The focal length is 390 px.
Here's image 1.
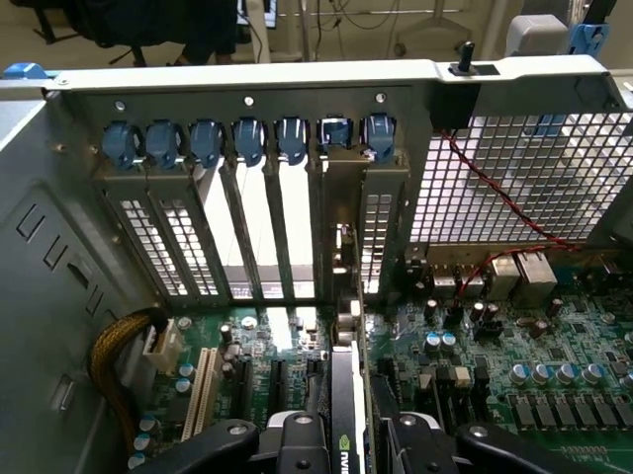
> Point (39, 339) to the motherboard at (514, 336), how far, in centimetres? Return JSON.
{"value_cm": 25.0}
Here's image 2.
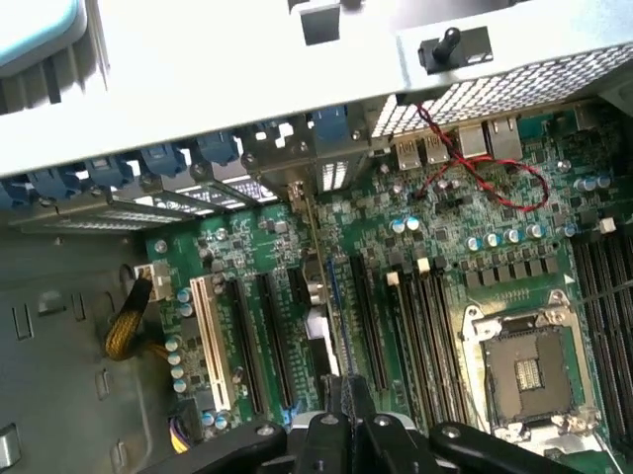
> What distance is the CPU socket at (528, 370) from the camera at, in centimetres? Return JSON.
{"value_cm": 25.3}
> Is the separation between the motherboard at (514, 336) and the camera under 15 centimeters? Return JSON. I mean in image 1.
{"value": false}
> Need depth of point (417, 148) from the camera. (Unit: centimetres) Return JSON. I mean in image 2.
{"value_cm": 24.5}
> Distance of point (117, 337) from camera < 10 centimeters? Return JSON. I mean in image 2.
{"value": false}
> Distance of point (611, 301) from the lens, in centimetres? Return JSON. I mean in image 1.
{"value_cm": 25.5}
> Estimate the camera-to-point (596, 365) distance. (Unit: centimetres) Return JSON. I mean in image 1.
{"value_cm": 21.7}
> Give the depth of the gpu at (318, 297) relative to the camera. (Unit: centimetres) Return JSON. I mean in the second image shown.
{"value_cm": 19.3}
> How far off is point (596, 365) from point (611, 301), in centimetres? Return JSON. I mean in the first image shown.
{"value_cm": 6.1}
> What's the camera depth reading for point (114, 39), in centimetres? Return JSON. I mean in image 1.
{"value_cm": 184.5}
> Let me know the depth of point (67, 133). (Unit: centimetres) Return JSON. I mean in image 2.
{"value_cm": 10.8}
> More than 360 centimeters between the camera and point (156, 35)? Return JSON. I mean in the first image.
{"value": false}
